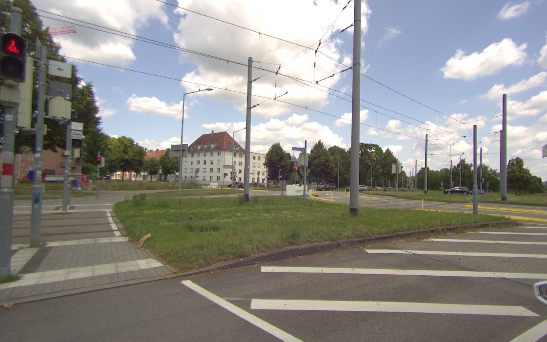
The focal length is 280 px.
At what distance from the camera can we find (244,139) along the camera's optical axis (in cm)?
1728

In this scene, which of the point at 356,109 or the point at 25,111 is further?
the point at 356,109

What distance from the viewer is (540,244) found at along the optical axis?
22.0 feet

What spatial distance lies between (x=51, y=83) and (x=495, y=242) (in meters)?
10.8

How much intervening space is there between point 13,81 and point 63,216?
7.86 m

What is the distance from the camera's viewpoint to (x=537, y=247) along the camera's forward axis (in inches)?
256

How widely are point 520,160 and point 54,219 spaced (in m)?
87.9

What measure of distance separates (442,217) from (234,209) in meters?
8.07

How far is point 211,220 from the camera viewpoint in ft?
28.3

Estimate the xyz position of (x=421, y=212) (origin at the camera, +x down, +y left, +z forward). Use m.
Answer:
(1.42, -5.45, 10.50)

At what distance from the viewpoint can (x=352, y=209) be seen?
1033cm

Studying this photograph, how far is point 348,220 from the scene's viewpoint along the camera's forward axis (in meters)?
8.09

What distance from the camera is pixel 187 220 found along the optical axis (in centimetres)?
925

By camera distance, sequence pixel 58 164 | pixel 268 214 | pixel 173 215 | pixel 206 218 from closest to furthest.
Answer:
pixel 206 218
pixel 173 215
pixel 268 214
pixel 58 164

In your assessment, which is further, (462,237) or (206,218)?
(206,218)

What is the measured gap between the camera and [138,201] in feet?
44.2

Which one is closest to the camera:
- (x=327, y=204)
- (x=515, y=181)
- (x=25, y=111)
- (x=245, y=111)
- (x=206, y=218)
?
(x=25, y=111)

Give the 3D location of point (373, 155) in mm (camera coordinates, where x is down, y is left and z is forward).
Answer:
(-4755, -27061, 77536)

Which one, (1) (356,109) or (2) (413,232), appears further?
(1) (356,109)

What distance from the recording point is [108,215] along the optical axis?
10206 mm

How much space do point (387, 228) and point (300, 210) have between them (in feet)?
19.4

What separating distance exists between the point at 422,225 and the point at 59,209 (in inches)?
532

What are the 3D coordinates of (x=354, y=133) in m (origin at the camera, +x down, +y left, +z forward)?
(-1.41, -2.94, 10.47)
